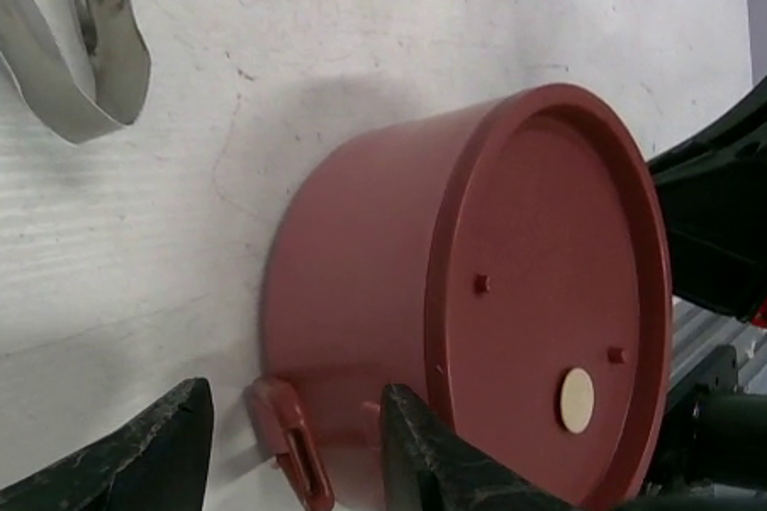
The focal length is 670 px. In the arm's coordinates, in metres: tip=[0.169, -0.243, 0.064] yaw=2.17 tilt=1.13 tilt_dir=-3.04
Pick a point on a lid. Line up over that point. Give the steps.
Lid: pixel (547, 291)
Spot straight below the gripper: (167, 386)
Offset right in the picture ≈ 0.093 m
Offset up in the picture ≈ 0.028 m
Picture right, in the arm's axes = (cos(yaw), sin(yaw)) = (cos(2.17), sin(2.17)) = (-0.564, 0.826)
Picture up, in the arm's axes = (-sin(yaw), cos(yaw)) = (-0.826, -0.564)
Move = offset right × picture right + offset up × picture up = 0.093 × (-0.564, 0.826) + 0.028 × (-0.826, -0.564) = (-0.076, 0.061) m
Target = tip + move = (0.169, -0.243) + (-0.076, 0.061) = (0.093, -0.182) m
Distance to move = √((-0.076)² + 0.061²) = 0.097 m
Lined up to begin with (within 0.02 m)? 0.097 ≥ 0.02, so no
